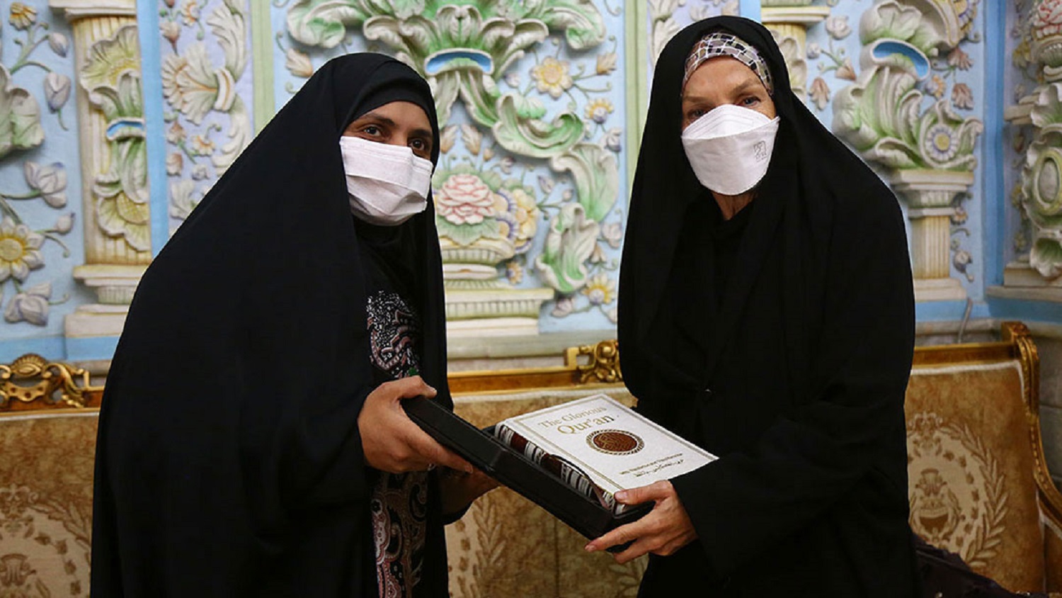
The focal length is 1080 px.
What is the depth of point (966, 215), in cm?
222.7
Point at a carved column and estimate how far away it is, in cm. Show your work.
Pixel: (932, 227)
Edges: (928, 170), (937, 300)
Apparent span = √((937 − 928)² + (300 − 170)²) = 130 px
Actual span ≈ 26.4 cm
Distance from the camera = focal length × actual span ÷ apparent span = 1080 × 26.4 ÷ 130 = 219.3 cm
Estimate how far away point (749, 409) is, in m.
1.299
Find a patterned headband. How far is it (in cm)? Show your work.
Pixel: (731, 50)
Edges: (694, 48), (770, 70)
Apparent span = √((770 − 694)² + (70 − 48)²) = 79 px
Actual span ≈ 10.0 cm
Distance from the camera = focal length × actual span ÷ apparent span = 1080 × 10.0 ÷ 79 = 136.7 cm
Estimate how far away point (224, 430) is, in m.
1.176
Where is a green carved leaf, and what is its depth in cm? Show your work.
Pixel: (535, 131)
Edges: (494, 125), (579, 139)
Apparent span = √((579 − 494)² + (139 − 125)²) = 86 px
Actual span ≈ 16.1 cm
Distance from the camera = focal length × actual span ÷ apparent span = 1080 × 16.1 ÷ 86 = 202.2 cm
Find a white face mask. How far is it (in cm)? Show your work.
Pixel: (730, 148)
Edges: (694, 168), (777, 121)
Apparent span = √((777 − 694)² + (168 − 121)²) = 95 px
Actual span ≈ 11.8 cm
Distance from the camera = focal length × actual span ÷ apparent span = 1080 × 11.8 ÷ 95 = 134.1 cm
